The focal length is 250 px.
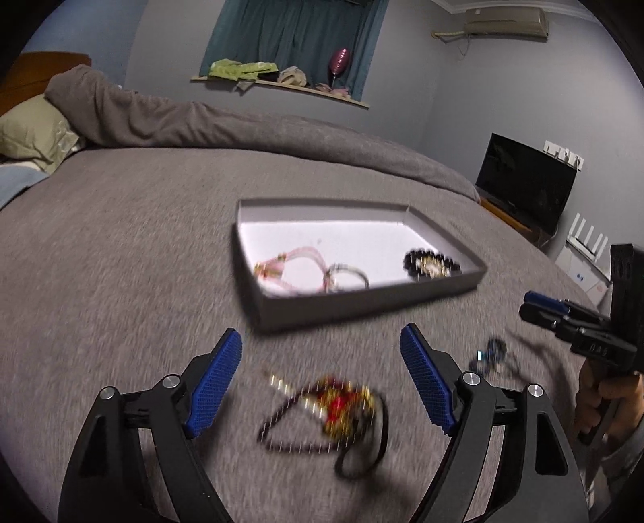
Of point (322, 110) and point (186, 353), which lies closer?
point (186, 353)

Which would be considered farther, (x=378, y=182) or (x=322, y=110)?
(x=322, y=110)

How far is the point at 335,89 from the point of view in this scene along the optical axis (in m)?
2.083

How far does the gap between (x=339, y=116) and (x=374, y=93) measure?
1.427ft

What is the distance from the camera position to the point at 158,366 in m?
0.131

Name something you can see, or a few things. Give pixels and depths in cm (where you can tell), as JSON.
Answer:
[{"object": "pink cord bracelet", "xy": [282, 266]}, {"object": "grey tray", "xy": [362, 308], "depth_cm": 20.5}, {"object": "black TV", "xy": [523, 185], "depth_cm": 112.9}, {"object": "blue-beaded bracelet", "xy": [493, 354]}, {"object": "black cord", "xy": [385, 427]}, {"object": "silver ring bangle", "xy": [348, 276]}]

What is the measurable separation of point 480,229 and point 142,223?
71.8 centimetres

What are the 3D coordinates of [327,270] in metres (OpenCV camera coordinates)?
(0.005, 0.005, 0.260)

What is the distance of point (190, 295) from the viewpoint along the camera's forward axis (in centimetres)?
19.1

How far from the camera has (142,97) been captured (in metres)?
0.522

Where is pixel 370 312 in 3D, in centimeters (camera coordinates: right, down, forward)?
(4.3, 4.2, 21.7)

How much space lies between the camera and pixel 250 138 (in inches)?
26.00

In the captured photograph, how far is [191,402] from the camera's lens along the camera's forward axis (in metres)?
0.060

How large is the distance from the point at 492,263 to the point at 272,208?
40.0cm

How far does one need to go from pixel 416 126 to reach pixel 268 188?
2464 millimetres

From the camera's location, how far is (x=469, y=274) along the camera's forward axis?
0.257m

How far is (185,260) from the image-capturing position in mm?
226

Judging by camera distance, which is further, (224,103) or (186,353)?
(224,103)
